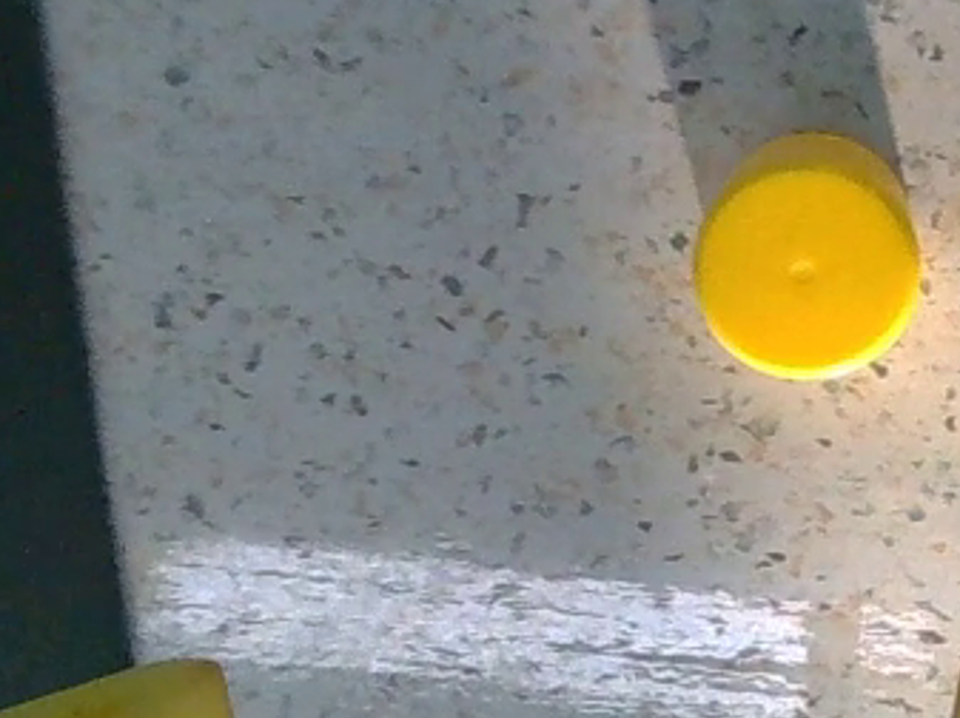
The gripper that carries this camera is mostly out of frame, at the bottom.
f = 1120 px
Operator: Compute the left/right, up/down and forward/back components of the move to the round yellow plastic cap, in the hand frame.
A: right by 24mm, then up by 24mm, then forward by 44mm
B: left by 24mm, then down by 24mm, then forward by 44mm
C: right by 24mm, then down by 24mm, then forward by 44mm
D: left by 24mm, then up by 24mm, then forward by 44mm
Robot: A
